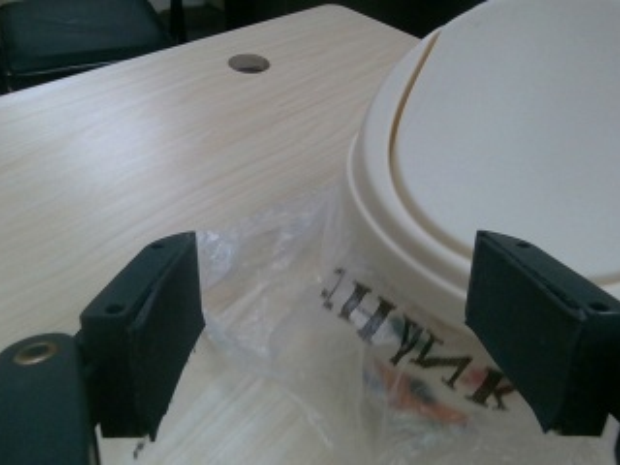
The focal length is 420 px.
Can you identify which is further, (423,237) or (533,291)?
(423,237)

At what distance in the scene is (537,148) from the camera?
152 mm

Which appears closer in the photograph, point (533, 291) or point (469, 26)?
point (533, 291)

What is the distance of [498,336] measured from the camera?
0.292ft

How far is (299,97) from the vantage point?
0.45m

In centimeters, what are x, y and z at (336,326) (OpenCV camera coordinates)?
(1.0, 3.6, 16.3)

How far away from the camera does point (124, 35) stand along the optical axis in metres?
0.99

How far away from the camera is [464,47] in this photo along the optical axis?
0.16 metres

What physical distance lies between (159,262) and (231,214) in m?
0.24

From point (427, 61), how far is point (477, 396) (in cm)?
12.0

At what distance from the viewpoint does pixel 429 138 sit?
14.9 centimetres

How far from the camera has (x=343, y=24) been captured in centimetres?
60.9

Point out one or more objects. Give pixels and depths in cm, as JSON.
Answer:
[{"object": "lid", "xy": [553, 146], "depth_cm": 15.2}]

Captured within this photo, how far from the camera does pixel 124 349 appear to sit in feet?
0.21

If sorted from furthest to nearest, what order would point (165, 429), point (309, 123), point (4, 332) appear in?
point (309, 123)
point (4, 332)
point (165, 429)

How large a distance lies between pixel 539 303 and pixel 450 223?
5.9cm

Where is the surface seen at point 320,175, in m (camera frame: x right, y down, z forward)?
(0.009, -0.050, 0.368)

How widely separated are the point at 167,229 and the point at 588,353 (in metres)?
0.28
